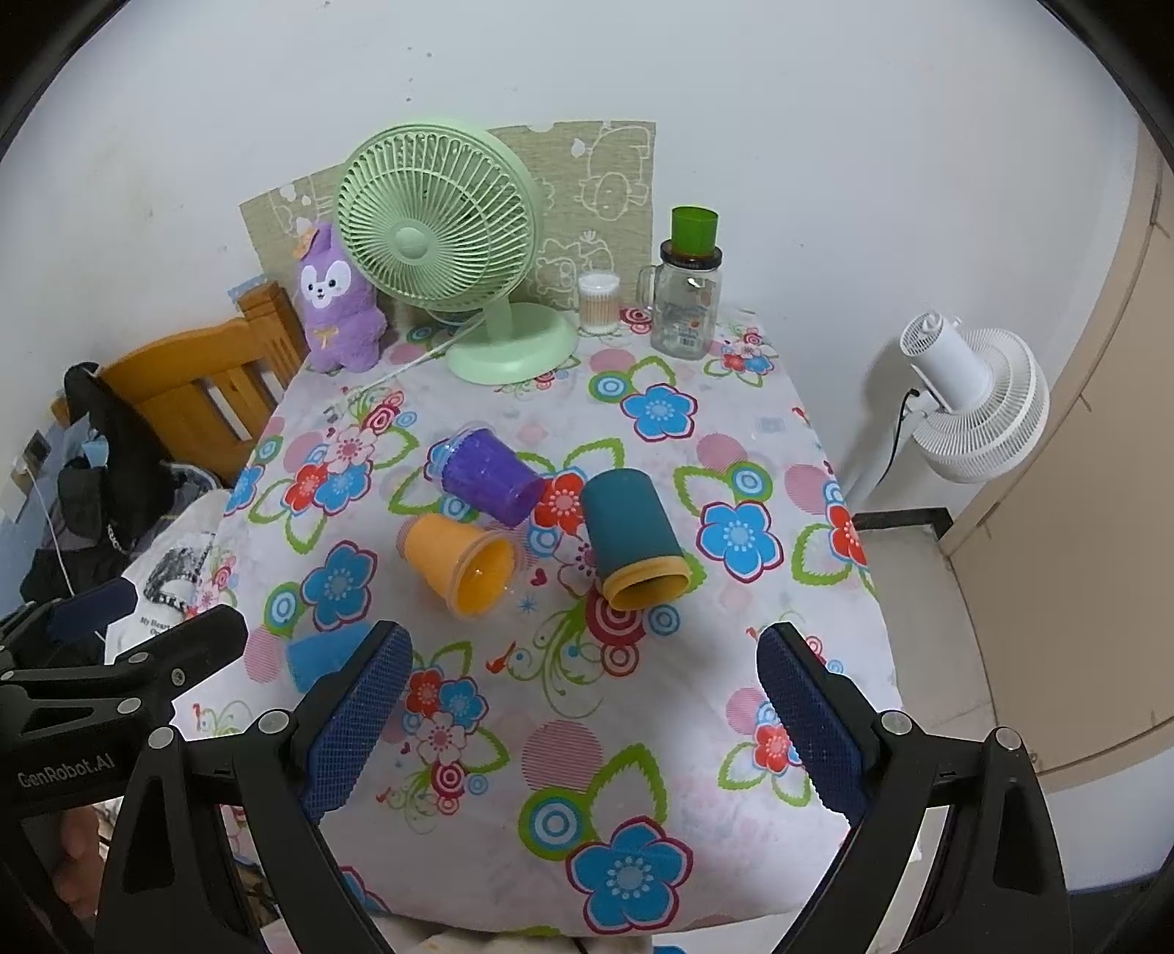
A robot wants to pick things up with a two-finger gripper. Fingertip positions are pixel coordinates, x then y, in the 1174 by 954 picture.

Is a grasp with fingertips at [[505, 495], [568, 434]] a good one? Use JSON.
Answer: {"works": false, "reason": "finger_hits_object"}

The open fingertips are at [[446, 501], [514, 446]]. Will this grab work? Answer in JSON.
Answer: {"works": true}

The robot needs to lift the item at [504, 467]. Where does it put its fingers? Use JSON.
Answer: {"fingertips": [[462, 504], [515, 448]]}

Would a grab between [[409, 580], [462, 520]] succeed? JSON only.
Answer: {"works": true}

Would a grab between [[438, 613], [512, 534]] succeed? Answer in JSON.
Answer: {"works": true}

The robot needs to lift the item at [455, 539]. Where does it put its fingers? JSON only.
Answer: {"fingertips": [[412, 600], [473, 515]]}

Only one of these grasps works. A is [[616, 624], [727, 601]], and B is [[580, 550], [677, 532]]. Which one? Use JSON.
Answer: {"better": "B", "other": "misses"}

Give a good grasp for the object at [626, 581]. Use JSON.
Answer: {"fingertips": [[578, 550], [677, 525]]}

